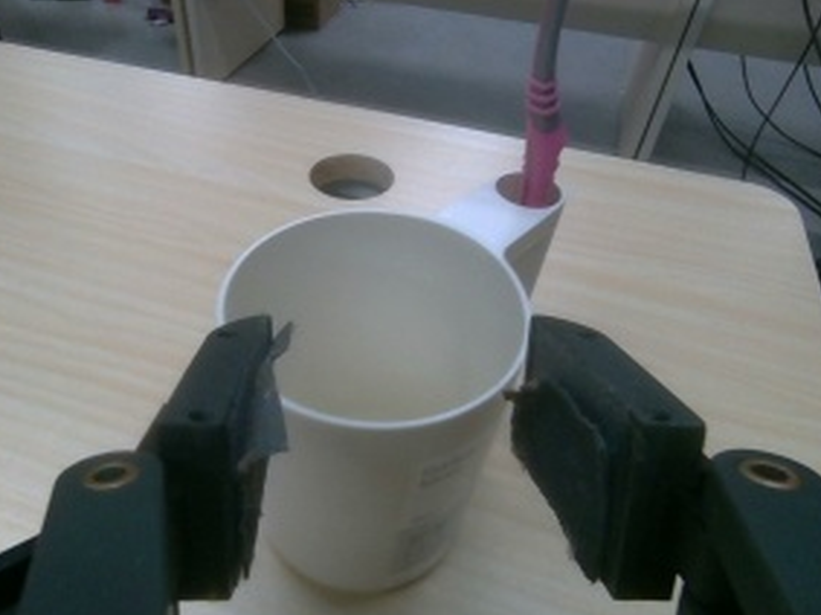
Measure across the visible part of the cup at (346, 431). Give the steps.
True size ≈ 11.4 cm
Edge pixels: (311, 579), (399, 212)
Size in pixels = sqrt((399 - 311)^2 + (579 - 212)^2) = 377 px
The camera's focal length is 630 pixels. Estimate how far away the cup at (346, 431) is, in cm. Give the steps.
Depth = focal length * true size / size in pixels = 630 * 11.4 / 377 = 19.1 cm
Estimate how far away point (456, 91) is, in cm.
183.0
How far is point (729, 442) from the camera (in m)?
0.244
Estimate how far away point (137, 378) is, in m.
0.260
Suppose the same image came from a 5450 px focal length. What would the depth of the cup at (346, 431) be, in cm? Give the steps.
Depth = focal length * true size / size in pixels = 5450 * 11.4 / 377 = 164.8 cm
